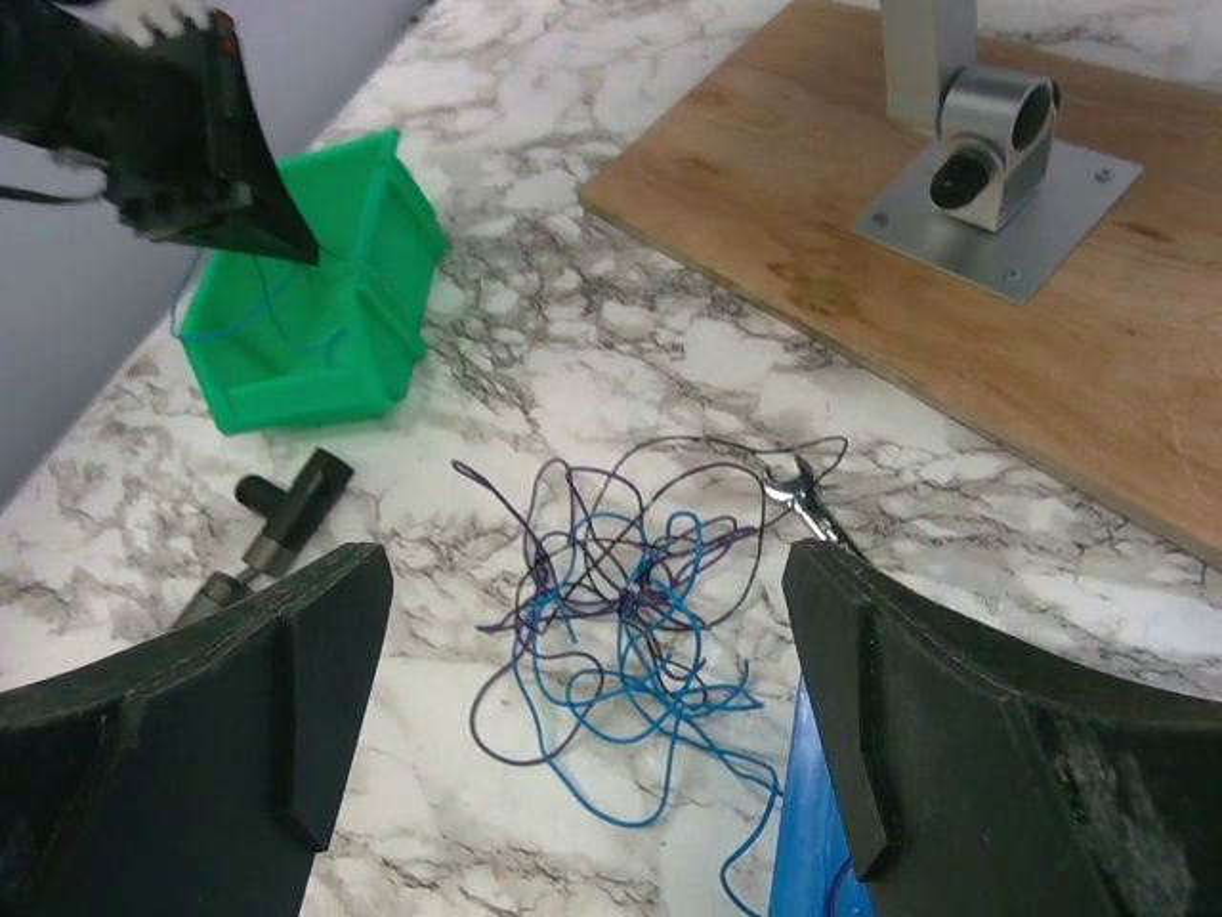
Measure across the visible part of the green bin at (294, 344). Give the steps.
True span ≈ 16.8 cm
Edge pixels: (180, 331), (441, 256)
Span in the image = √((441 − 180)² + (331 − 256)²) = 272 px
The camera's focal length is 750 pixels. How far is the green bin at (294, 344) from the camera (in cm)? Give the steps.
Distance = focal length × true span ÷ span in the image = 750 × 16.8 ÷ 272 = 46.3 cm
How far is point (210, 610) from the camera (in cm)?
39.3
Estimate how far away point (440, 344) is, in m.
0.48
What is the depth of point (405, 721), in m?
0.36
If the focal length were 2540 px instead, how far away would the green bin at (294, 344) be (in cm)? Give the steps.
Distance = focal length × true span ÷ span in the image = 2540 × 16.8 ÷ 272 = 156.9 cm
